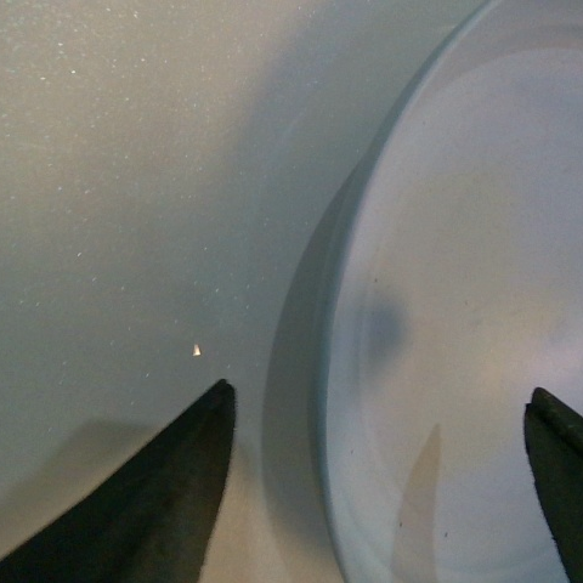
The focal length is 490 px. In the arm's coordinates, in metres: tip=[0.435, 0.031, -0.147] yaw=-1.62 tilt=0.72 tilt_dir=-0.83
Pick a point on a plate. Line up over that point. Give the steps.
Plate: pixel (542, 269)
Where the gripper would land: (338, 386)
Gap right in the image ≈ 0.070 m
Gap up in the image ≈ 0.029 m
Image right, in the arm's axes = (cos(yaw), sin(yaw)) = (cos(-1.62), sin(-1.62)) = (-0.049, -0.999)
Image up, in the arm's axes = (-sin(yaw), cos(yaw)) = (0.999, -0.049)
Move = gap right · image right + gap up · image up = 0.070 · (-0.049, -0.999) + 0.029 · (0.999, -0.049) = (0.026, -0.071) m
Goal = tip + move = (0.435, 0.031) + (0.026, -0.071) = (0.461, -0.040) m
Length of the move = √(0.026² + (-0.071)²) = 0.076 m
Lined up before the move (within 0.02 m)? 0.076 ≥ 0.02, so no
